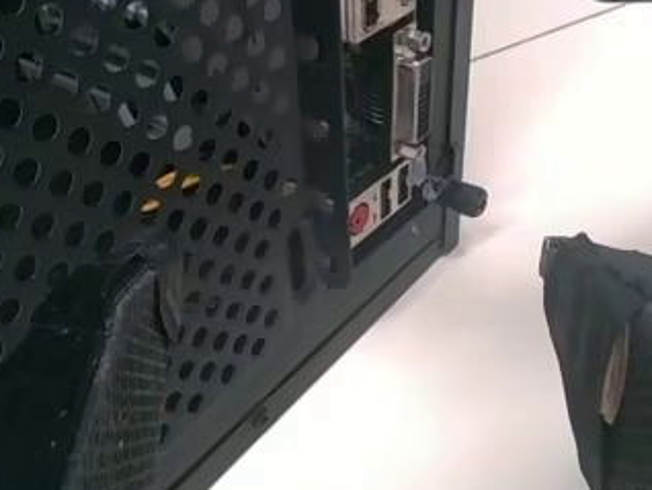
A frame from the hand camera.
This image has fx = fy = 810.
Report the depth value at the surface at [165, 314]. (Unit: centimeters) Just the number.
11
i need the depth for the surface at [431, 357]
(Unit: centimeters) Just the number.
23
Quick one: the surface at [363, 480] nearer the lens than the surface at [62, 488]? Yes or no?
No
